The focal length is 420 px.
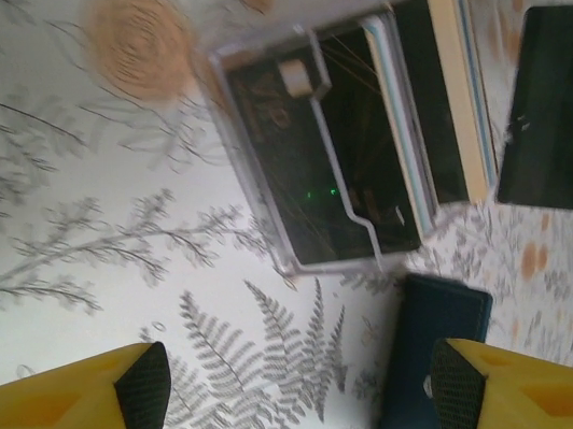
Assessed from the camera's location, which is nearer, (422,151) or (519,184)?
(422,151)

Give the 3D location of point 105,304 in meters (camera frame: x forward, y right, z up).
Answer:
(0.143, -0.062, -0.031)

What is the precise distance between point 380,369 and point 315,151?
6.29 inches

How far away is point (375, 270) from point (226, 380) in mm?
107

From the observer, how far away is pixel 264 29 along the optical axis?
0.18 metres

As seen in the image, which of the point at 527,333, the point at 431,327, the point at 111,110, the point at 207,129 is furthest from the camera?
the point at 527,333

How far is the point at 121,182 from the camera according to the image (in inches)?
5.64

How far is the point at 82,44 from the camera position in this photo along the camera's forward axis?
13.1 cm

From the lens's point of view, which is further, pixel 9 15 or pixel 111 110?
pixel 111 110

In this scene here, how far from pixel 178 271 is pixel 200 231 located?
17 millimetres

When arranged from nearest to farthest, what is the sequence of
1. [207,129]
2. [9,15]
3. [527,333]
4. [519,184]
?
[9,15]
[207,129]
[519,184]
[527,333]

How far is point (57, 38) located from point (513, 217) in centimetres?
37.4

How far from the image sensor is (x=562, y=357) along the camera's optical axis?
1.696ft

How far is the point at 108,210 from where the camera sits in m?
0.14

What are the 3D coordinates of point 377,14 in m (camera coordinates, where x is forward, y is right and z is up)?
(0.138, 0.031, 0.067)

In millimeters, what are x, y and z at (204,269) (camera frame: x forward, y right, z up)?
(168, -33, -22)

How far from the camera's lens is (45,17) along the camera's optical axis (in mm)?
124

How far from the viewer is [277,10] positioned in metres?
0.18

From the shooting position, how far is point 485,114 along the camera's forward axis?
17.1 cm

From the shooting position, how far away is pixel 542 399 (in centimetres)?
6.9

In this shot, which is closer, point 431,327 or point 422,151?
point 422,151

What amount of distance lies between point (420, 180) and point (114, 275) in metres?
0.12

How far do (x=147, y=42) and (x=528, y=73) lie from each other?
0.493 feet
